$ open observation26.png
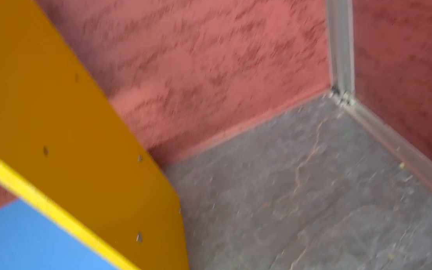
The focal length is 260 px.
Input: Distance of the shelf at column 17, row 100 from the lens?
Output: ~209 millimeters
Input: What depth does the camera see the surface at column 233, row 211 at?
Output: ~437 millimeters
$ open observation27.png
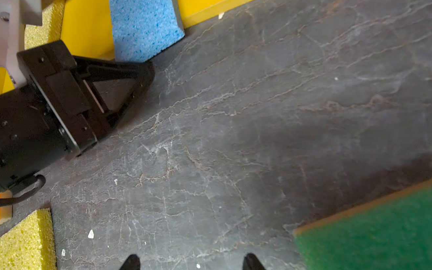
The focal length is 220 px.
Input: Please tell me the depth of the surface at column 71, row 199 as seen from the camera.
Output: ~234 millimeters
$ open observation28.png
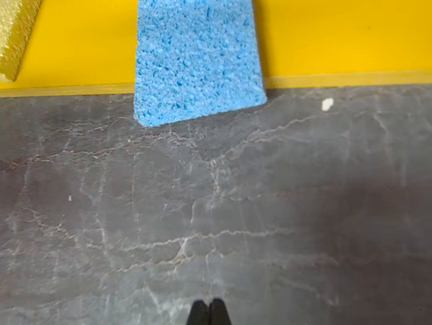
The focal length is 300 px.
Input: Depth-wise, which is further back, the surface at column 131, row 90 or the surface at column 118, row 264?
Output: the surface at column 131, row 90
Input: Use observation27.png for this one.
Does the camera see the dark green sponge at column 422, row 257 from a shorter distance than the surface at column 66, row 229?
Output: yes
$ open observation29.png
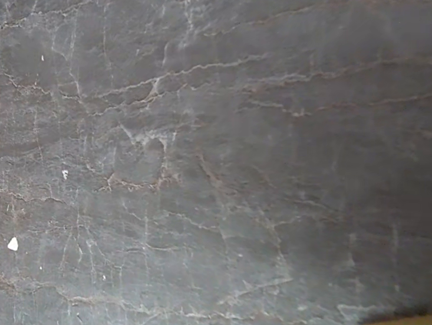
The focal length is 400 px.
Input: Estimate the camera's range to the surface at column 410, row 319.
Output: ~186 millimeters
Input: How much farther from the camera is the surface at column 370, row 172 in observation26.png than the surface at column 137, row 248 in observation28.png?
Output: 216 millimeters
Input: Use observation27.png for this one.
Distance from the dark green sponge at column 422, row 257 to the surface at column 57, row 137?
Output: ~211 millimeters
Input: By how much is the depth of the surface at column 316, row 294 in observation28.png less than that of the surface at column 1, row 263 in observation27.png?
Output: 95 millimeters
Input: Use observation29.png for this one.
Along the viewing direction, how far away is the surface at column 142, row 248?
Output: ~219 millimeters
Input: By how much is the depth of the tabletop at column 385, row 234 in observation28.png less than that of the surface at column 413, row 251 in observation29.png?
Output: 52 millimeters
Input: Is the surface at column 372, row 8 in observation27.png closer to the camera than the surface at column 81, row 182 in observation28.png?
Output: yes
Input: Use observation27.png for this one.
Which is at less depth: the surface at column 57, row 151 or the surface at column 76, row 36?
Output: the surface at column 57, row 151
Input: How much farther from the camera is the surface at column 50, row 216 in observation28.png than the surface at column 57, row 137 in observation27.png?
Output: 62 millimeters
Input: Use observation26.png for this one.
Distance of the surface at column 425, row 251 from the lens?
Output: ~297 millimeters
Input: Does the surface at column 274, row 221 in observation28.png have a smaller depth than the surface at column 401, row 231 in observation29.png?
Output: yes
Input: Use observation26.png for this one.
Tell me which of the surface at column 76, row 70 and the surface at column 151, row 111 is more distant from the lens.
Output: the surface at column 151, row 111
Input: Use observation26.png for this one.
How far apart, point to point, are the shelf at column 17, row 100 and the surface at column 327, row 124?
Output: ~462 millimeters
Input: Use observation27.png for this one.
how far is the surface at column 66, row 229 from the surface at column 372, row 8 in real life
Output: ~330 millimeters
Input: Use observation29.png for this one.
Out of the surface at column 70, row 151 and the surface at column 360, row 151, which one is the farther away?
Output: the surface at column 70, row 151
